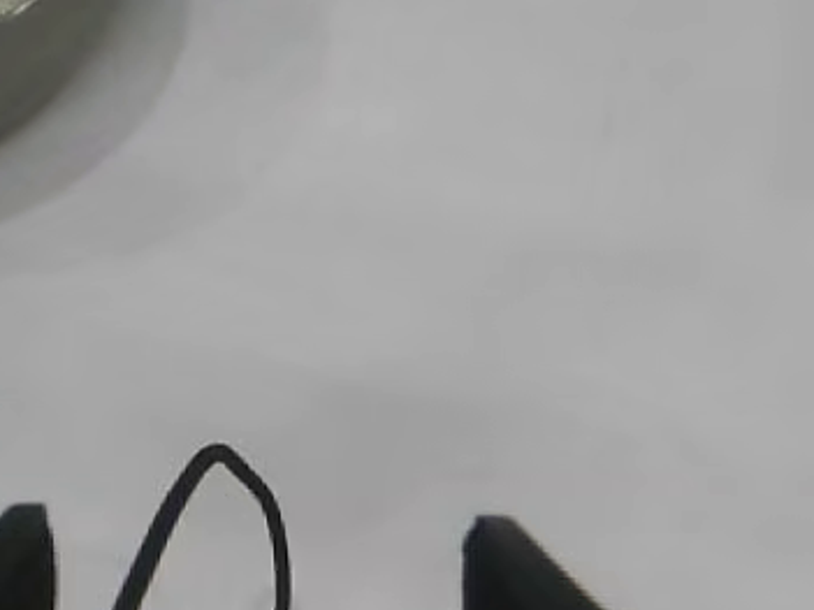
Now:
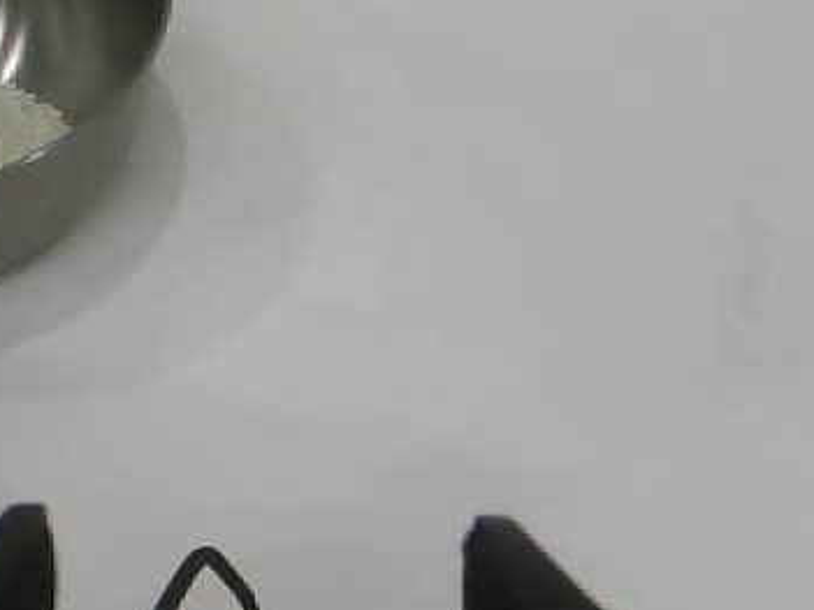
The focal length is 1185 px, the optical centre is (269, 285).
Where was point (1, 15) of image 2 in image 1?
out of view
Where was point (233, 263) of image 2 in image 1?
[245, 104]
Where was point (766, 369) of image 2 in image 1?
out of view
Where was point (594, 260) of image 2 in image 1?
[640, 73]
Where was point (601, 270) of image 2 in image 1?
[648, 83]
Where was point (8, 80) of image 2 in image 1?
out of view
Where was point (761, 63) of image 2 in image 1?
out of view
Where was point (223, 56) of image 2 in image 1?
out of view
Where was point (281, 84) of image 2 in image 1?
out of view
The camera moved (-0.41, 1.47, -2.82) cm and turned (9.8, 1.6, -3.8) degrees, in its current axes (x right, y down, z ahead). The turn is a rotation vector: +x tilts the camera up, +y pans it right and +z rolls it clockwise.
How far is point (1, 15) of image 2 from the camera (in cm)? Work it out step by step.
Match in image 1: out of view, so can't triangulate
Depth by eye ≈ 47.6 cm
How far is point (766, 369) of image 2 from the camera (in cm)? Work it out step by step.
Match in image 1: out of view, so can't triangulate
Depth by eye ≈ 40.4 cm
